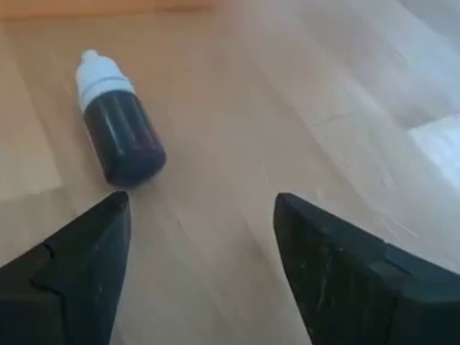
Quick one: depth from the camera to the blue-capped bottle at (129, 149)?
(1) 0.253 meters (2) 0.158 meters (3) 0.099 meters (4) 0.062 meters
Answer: (3)
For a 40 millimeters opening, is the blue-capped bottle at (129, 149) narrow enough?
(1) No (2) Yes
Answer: (2)
